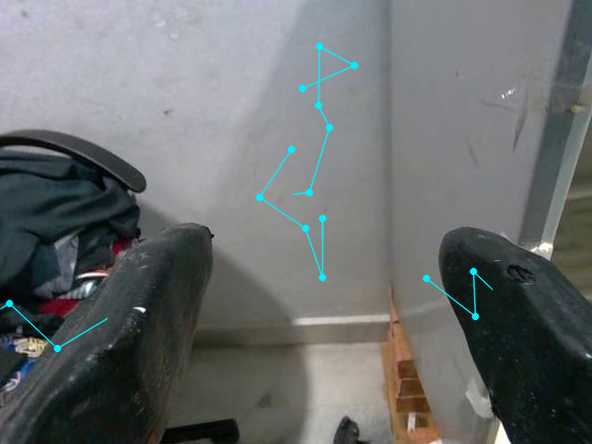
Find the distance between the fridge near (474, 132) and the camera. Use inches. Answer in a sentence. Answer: In camera coordinates, the fridge near (474, 132) has a depth of 13.5 inches.
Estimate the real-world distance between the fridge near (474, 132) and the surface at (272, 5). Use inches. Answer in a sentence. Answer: From the fridge near (474, 132) to the surface at (272, 5) it is 16.7 inches.
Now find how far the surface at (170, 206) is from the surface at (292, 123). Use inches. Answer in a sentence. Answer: The surface at (292, 123) and the surface at (170, 206) sit about 12.5 inches from each other.
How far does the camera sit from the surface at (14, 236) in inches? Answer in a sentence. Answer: The surface at (14, 236) is at a depth of 20.6 inches.
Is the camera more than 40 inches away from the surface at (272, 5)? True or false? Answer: False.
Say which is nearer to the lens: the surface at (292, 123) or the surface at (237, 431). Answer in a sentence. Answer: Between the surface at (292, 123) and the surface at (237, 431), the one more in the foreground is the surface at (292, 123).
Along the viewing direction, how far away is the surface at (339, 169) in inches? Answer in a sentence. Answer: The surface at (339, 169) lies at roughly 30.5 inches from the camera.
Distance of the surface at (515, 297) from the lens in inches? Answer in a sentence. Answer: From where the picture was taken, the surface at (515, 297) is about 2.8 inches away.
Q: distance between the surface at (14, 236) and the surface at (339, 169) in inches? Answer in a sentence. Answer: The real-world distance between the surface at (14, 236) and the surface at (339, 169) is approximately 20.9 inches.
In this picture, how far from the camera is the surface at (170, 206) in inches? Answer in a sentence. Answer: The distance from the camera to the surface at (170, 206) comes out to 33.1 inches.
